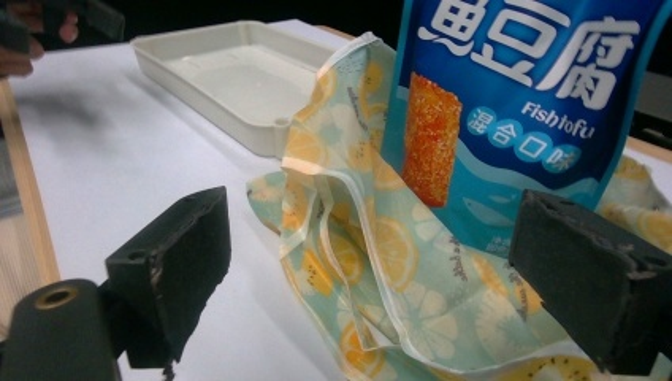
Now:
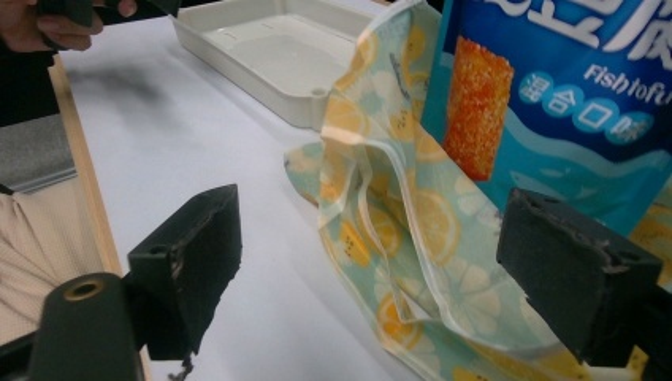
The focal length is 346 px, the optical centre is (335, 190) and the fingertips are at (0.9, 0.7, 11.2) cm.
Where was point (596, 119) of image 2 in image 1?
[534, 151]
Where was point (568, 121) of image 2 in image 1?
[510, 152]
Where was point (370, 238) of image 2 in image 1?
[331, 267]
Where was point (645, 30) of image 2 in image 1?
[568, 73]
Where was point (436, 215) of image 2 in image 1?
[395, 241]
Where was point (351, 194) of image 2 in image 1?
[312, 223]
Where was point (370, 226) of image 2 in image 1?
[331, 254]
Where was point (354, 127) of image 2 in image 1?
[314, 158]
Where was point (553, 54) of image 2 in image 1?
[495, 92]
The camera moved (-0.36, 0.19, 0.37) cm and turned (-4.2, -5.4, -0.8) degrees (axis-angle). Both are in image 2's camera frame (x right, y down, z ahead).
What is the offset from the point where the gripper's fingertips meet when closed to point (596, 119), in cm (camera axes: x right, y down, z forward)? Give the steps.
Match in image 1: (534, 151)
Lens distortion: small
Without the rotation = (534, 151) rotated by (4.2, 5.4, 0.8) degrees = (583, 125)
Disparity in x = 583 − 596 = -13 px
Pixels from centre = 583 − 335 = 248 px
Depth = (focal length × move right − pixels from centre × move ahead) / disparity = (346 × (-0.36) − 248 × 0.37) / (-13) = (-124.56 − 91.76) / (-13) = -216.32 / (-13) = 16.6 cm
Right of the camera ≈ 12.7 cm
Down from the camera ≈ -3.4 cm
From the fingertips = (right, down, depth) − fingertips = (12.7, -3.4, 16.6) − (0.9, 0.7, 11.2) = (11.8, -4.1, 5.4) cm
Would closing now pinch that exact spot? no
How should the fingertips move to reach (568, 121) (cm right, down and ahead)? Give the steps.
Match in image 1: (510, 152)
Lens distortion: small
Without the rotation = (510, 152) rotated by (4.2, 5.4, 0.8) degrees = (556, 126)
Disparity in x = 556 − 568 = -12 px
Pixels from centre = 556 − 335 = 221 px
Depth = (focal length × move right − pixels from centre × move ahead) / disparity = (346 × (-0.36) − 221 × 0.37) / (-12) = (-124.56 − 81.77) / (-12) = -206.33 / (-12) = 17.2 cm
Right of the camera = (x − centre x) × depth / focal length = (568 − 335) × 17.2 / 346 = 11.6 cm
Down from the camera = (y − centre y) × depth / focal length = (121 − 190) × 17.2 / 346 = -3.4 cm
From the fingertips = (right, down, depth) − fingertips = (11.6, -3.4, 17.2) − (0.9, 0.7, 11.2) = (10.7, -4.1, 6.0) cm
Would closing now pinch that exact spot? no
